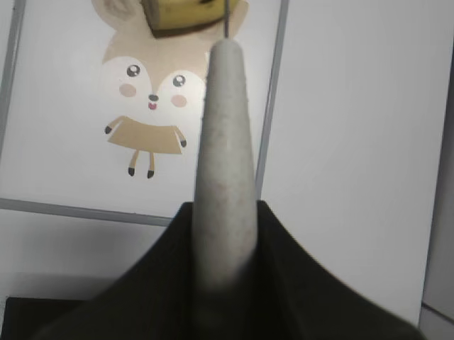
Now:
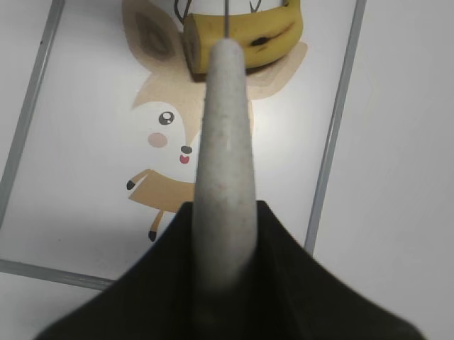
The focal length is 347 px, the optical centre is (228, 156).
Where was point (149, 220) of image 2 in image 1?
[127, 158]
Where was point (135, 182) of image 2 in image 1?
[111, 127]
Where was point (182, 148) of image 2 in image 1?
[150, 96]
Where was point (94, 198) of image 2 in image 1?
[77, 143]
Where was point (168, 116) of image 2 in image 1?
[135, 69]
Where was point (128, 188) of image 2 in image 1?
[106, 132]
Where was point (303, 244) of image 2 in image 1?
[256, 170]
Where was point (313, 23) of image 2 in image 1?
out of view
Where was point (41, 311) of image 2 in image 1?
[41, 240]
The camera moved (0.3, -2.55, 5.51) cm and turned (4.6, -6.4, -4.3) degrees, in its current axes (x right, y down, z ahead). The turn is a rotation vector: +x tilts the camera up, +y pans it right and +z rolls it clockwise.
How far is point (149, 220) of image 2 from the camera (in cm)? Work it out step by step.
Same point in image 1: (127, 158)
Lens distortion: small
Corrected for the turn = (127, 158) rotated by (-4.6, 6.4, 4.3) degrees = (167, 180)
Disparity in y = 180 - 220 = -40 px
Pixels from centre = 180 - 156 = 24 px
Depth = (focal length × move down - pixels from centre × move ahead) / disparity = (347 × (-2.55) - 24 × 5.51) / (-40) = (-884.85 - 132.24) / (-40) = -1017.09 / (-40) = 25.4 cm
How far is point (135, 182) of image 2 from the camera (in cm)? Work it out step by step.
Same point in image 1: (111, 127)
Lens distortion: small
Corrected for the turn = (111, 127) rotated by (-4.6, 6.4, 4.3) degrees = (155, 148)
Disparity in y = 148 - 182 = -34 px
Pixels from centre = 148 - 156 = -8 px
Depth = (focal length × move down - pixels from centre × move ahead) / disparity = (347 × (-2.55) - (-8) × 5.51) / (-34) = (-884.85 - (-44.08)) / (-34) = -840.77 / (-34) = 24.7 cm
